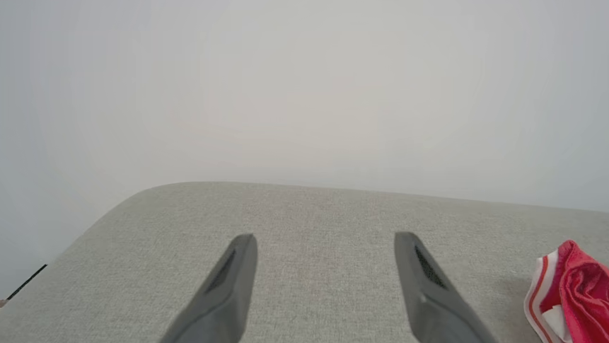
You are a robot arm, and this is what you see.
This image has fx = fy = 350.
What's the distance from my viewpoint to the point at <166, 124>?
The depth is 24.4 inches.

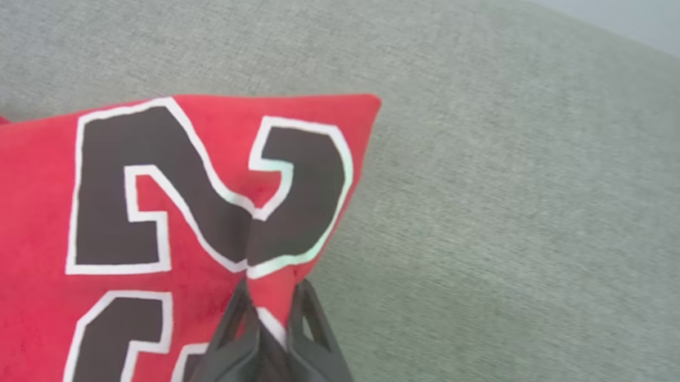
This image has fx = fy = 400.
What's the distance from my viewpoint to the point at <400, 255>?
The depth is 7.2 inches.

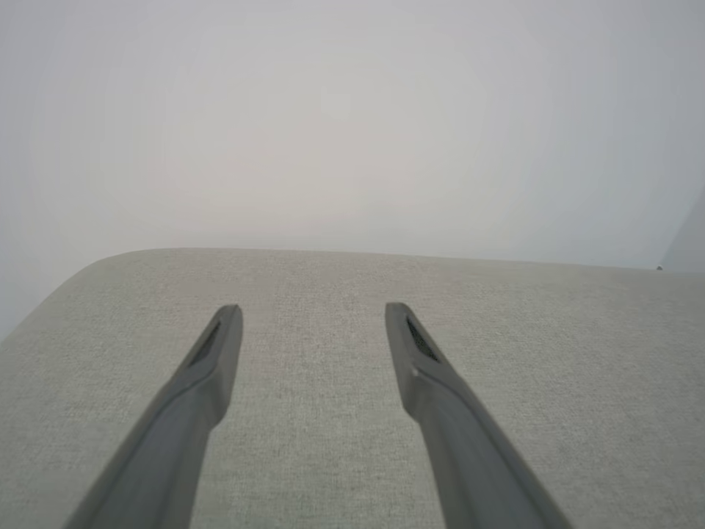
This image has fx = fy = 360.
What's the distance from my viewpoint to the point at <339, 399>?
The depth is 10.2 inches.

